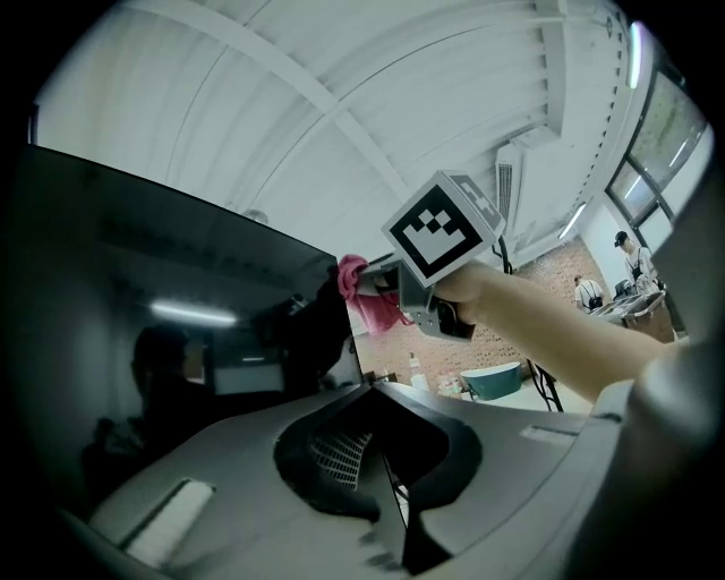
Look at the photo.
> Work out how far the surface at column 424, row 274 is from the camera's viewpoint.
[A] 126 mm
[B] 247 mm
[A]
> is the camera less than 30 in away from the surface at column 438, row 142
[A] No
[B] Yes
[A]
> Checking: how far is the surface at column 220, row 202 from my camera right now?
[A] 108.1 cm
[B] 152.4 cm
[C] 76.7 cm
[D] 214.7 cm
[A]
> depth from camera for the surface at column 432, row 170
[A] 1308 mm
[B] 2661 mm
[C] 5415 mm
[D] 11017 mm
[A]
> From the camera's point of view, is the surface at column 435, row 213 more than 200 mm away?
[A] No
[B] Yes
[A]
